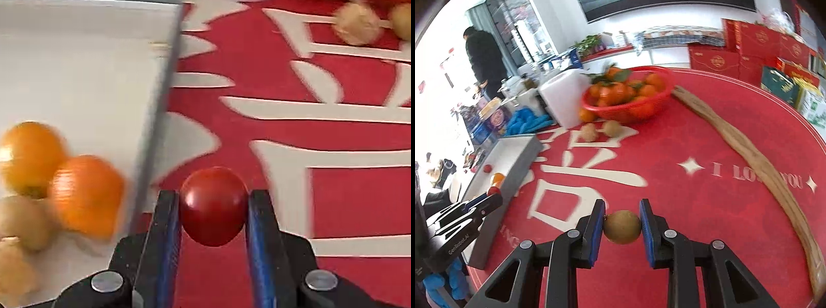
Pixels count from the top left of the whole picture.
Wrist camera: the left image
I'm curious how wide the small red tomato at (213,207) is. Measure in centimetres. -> It measures about 1.9 cm.
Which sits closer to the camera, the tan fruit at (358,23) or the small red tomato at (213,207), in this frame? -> Closer: the small red tomato
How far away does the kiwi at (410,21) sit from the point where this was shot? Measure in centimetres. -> The kiwi at (410,21) sits about 24.0 cm away.
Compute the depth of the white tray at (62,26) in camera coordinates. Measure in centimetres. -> Maybe 24.7 cm.
